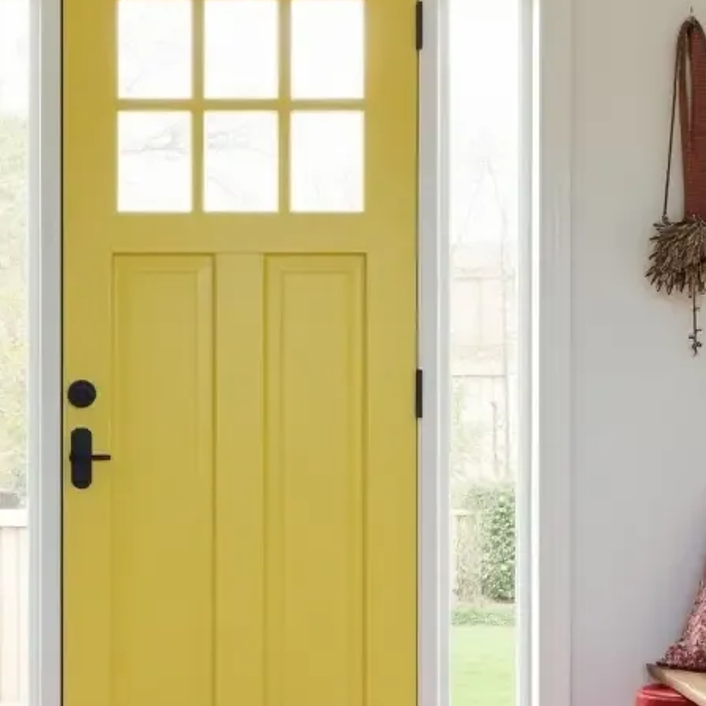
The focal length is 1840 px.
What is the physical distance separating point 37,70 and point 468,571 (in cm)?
152

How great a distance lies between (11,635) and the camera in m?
4.23

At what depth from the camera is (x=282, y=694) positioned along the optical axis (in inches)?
164

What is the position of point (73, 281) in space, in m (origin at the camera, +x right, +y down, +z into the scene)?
(-0.63, -0.16, 4.14)

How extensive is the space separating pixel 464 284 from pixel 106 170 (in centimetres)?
86

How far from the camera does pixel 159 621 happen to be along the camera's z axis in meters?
4.16

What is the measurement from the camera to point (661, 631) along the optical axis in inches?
163

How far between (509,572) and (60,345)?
3.79 ft

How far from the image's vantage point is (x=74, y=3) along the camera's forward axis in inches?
164

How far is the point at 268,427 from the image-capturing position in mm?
4180

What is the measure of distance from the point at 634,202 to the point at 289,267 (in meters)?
0.79

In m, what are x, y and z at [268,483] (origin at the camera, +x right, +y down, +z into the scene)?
(-0.19, 0.30, 4.18)

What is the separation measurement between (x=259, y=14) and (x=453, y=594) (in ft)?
4.60

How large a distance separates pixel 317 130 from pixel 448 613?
115 centimetres

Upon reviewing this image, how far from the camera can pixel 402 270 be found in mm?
4179

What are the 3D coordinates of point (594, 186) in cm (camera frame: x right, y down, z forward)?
(54, -37, 415)

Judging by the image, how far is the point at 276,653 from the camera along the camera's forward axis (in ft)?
13.7

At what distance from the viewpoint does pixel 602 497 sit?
13.6 ft
